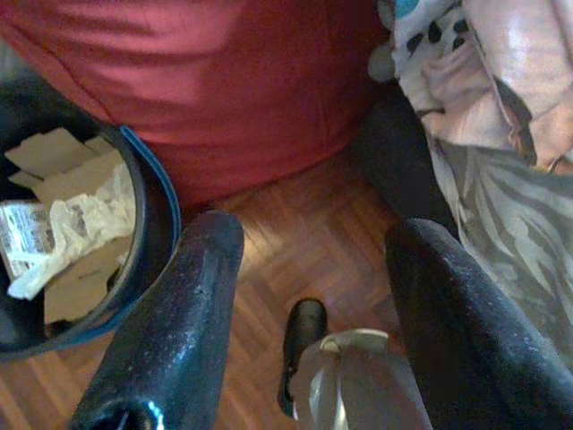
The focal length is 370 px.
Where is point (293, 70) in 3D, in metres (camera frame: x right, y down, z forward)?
(0.008, -0.162, 0.402)

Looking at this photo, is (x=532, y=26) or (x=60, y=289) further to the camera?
(x=60, y=289)

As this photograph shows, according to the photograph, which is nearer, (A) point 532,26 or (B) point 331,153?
(A) point 532,26

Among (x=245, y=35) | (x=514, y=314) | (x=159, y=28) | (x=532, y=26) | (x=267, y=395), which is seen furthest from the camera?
(x=267, y=395)

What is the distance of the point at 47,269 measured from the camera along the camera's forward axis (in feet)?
1.54

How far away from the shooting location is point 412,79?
13.69 inches

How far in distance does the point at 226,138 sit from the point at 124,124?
12.3cm

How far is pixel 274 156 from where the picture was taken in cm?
56.4

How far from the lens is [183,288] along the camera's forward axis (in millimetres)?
64

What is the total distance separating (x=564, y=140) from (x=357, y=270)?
44.4cm

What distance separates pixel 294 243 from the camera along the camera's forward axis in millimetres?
659

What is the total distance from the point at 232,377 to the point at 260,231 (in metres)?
0.26

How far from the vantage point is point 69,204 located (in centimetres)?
49.3

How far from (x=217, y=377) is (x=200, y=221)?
0.04m

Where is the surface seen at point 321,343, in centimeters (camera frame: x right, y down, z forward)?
(3.6, 13.0, 36.2)

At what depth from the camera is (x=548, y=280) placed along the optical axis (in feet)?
1.24

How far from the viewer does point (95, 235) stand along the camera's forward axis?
0.48 metres

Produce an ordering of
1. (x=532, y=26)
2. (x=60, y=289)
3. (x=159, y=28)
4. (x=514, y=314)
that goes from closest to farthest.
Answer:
(x=514, y=314) < (x=532, y=26) < (x=159, y=28) < (x=60, y=289)

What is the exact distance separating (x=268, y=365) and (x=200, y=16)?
54.5cm

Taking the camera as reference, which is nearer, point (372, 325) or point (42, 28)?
point (42, 28)

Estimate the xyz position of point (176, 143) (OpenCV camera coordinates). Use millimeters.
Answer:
(-130, -85, 429)

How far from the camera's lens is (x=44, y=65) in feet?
0.93

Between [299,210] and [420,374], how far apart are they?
0.59m
